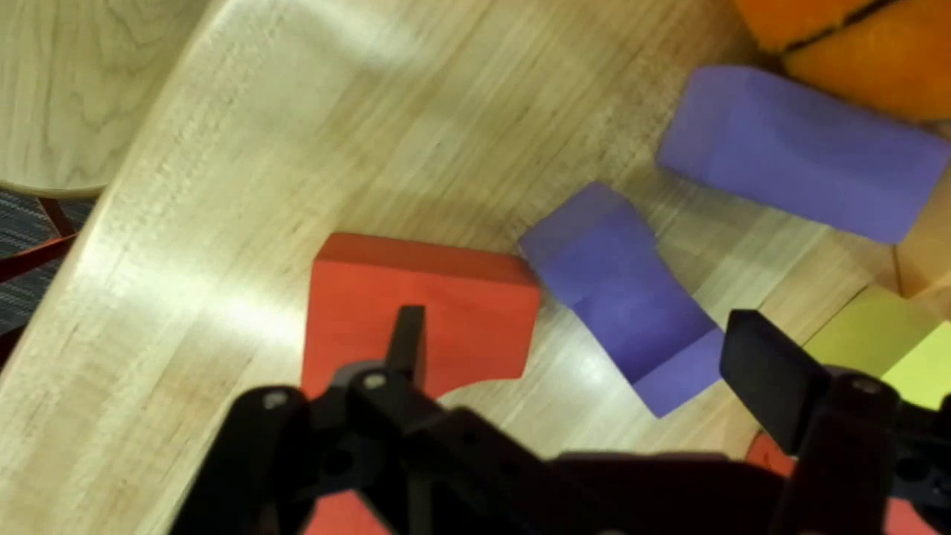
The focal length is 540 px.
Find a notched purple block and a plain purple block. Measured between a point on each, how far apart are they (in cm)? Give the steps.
Notched purple block: pixel (596, 262), depth ~ 17.8 cm
Plain purple block: pixel (770, 142), depth ~ 16.5 cm
Difference in the image plane ~ 6.2 cm
Depth difference = 17.8 - 16.5 = 1.3 cm
Straight-line distance = sqrt(difference in the image plane**2 + depth difference**2) = sqrt(6.2**2 + 1.3**2) = 6.3 cm
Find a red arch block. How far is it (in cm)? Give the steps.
Location: (377, 273)
Opposite edges: (308, 313), (530, 334)
Span in the image = sqrt((530 - 308)**2 + (334 - 313)**2) = 223 px
Physical span ~ 7.3 cm
Depth = focal length * physical span / span in the image = 540 * 7.3 / 223 = 17.7 cm
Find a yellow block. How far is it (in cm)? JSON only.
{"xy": [883, 339], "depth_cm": 20.1}
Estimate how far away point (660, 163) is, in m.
0.199
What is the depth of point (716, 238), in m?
0.215
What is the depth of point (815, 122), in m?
0.164
